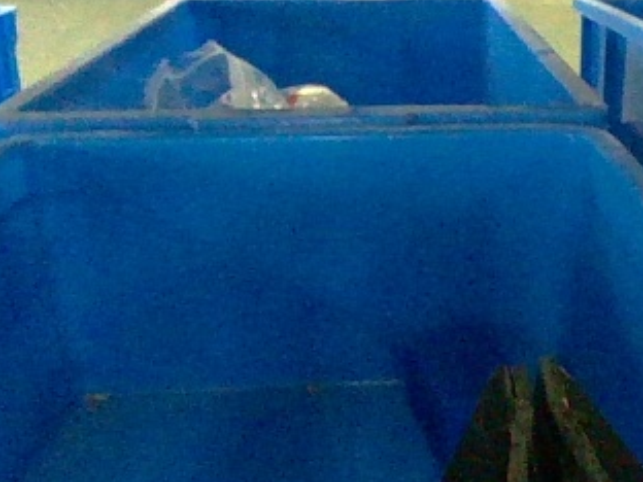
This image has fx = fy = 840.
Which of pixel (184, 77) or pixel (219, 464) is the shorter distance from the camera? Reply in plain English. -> Pixel (219, 464) sits closer.
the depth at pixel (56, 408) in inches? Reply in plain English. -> Estimated at 19.0 in.
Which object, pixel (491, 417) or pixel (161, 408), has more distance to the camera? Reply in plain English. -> I'd go with pixel (161, 408).
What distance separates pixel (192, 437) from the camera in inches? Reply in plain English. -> Looks like 18.4 in.
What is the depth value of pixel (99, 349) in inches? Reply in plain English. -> Pixel (99, 349) sits about 19.6 in away.
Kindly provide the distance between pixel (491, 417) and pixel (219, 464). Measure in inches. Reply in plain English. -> The distance is about 14.9 in.
